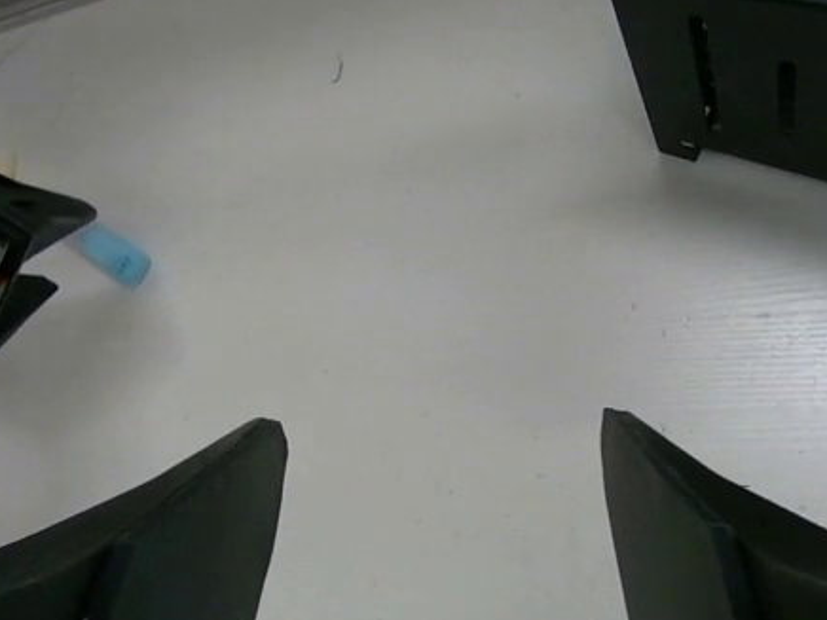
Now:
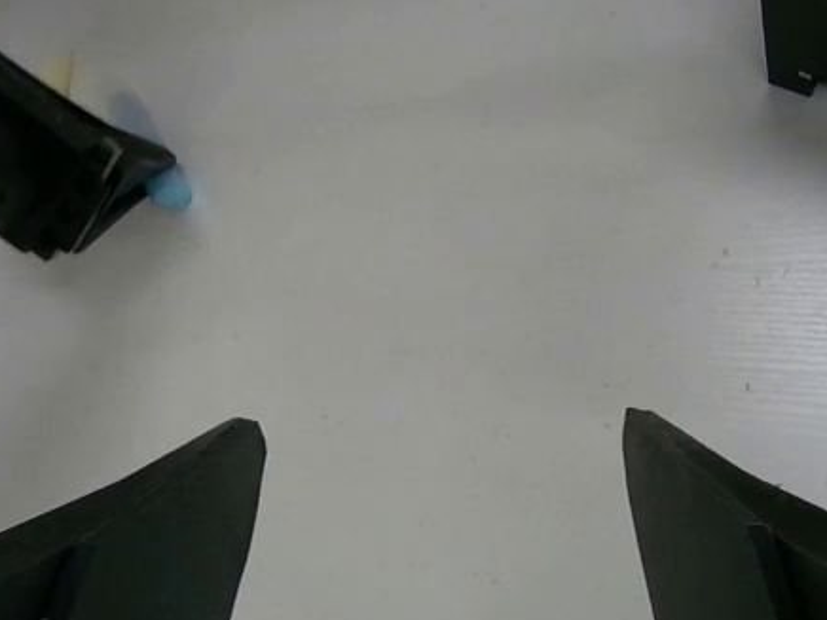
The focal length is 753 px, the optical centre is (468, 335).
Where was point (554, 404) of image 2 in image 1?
[490, 459]
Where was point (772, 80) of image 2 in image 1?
[661, 149]
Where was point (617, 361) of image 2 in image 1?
[544, 413]
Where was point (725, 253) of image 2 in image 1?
[633, 307]
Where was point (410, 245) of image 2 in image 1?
[347, 318]
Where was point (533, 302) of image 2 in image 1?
[465, 364]
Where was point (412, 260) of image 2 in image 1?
[350, 333]
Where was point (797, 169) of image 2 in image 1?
[690, 227]
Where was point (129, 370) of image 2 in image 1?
[84, 457]
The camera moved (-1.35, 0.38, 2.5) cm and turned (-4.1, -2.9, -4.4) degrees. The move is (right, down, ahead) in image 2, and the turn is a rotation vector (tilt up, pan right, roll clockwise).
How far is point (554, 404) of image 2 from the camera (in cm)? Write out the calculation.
In image 1: (490, 459)
Lens distortion: small
With the camera's turn undone = (490, 459) rotated by (4.1, 2.9, 4.4) degrees = (520, 407)
Shift in x = 520 − 554 = -34 px
Pixels from centre = 520 − 468 = 52 px
Depth = (focal length × move right − pixels from centre × move ahead) ÷ shift = (753 × (-1.35) − 52 × 2.5) ÷ (-34) = (-1016.55 − 130) ÷ (-34) = -1146.55 ÷ (-34) = 33.7 cm
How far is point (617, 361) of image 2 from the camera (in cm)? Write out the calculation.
In image 1: (544, 413)
Lens distortion: small
With the camera's turn undone = (544, 413) rotated by (4.1, 2.9, 4.4) degrees = (578, 366)
Shift in x = 578 − 617 = -39 px
Pixels from centre = 578 − 468 = 110 px
Depth = (focal length × move right − pixels from centre × move ahead) ÷ shift = (753 × (-1.35) − 110 × 2.5) ÷ (-39) = (-1016.55 − 275) ÷ (-39) = -1291.55 ÷ (-39) = 33.1 cm
